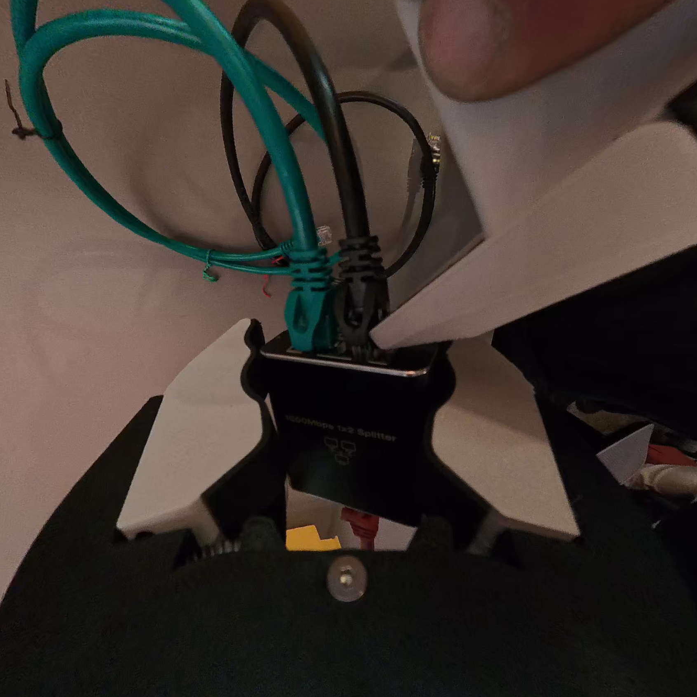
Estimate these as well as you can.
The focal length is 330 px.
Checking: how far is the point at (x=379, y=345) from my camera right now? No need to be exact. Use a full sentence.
The camera is separated from the point at (x=379, y=345) by 0.09 m.

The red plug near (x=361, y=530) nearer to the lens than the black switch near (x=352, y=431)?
nope

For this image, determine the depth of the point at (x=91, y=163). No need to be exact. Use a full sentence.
The z-distance from the camera to the point at (x=91, y=163) is 0.21 m.

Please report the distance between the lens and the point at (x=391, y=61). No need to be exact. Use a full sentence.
Seen from the camera, the point at (x=391, y=61) lies at a depth of 0.25 m.

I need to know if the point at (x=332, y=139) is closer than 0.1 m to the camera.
yep

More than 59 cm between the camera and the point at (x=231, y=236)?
nope

